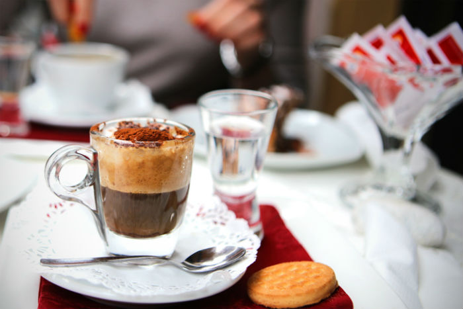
- the glass coffee cup at [132, 181], width
- 0.081 m
- the white ceramic cup at [81, 75], width
- 0.089 m
- From the camera, how far is the white ceramic cup at [81, 75]?
- 0.674 m
- How much does the metal teaspoon measure along its longest side?
- 0.115 m
- What would a ruler say the background white saucer at [121, 106] is, lengthwise?
- 0.150 m
- The white paper doily is how far from the camera?
- 0.372 m
